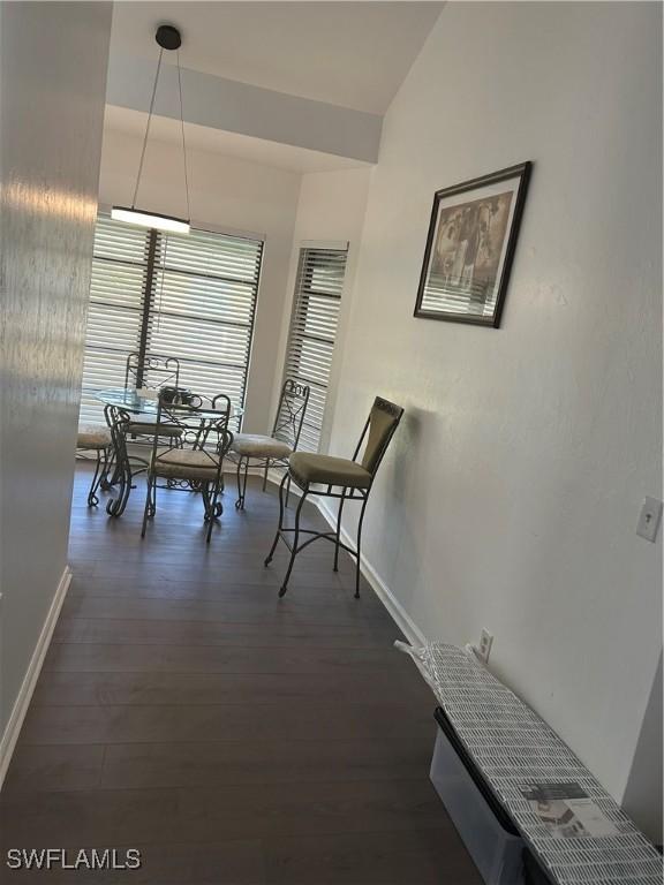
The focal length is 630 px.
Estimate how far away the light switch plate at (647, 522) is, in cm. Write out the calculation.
Opposite edges: (654, 498), (645, 540)
Physical span: about 11.3 cm
Span in the image = sqrt((654 - 645)^2 + (540 - 498)^2) = 43 px
Distance from the camera = focal length * physical span / span in the image = 630 * 11.3 / 43 = 165.6 cm
